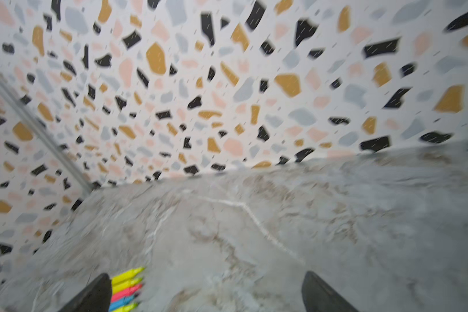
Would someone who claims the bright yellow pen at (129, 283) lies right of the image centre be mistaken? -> Yes.
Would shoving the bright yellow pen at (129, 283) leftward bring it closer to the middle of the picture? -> No.
